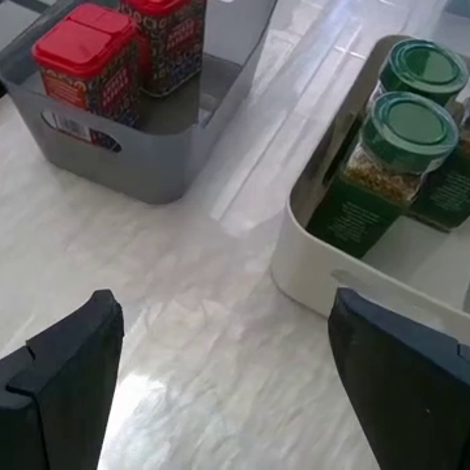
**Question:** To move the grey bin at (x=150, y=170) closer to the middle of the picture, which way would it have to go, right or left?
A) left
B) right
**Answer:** B)

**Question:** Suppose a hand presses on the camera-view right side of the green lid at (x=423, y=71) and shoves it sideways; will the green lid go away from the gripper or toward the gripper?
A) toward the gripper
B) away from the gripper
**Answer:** A)

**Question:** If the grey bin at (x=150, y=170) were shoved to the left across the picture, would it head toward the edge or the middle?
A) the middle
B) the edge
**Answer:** B)

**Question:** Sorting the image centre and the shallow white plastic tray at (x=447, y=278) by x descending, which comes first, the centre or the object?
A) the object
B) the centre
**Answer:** A)

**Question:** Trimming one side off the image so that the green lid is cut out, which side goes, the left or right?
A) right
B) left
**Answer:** A)

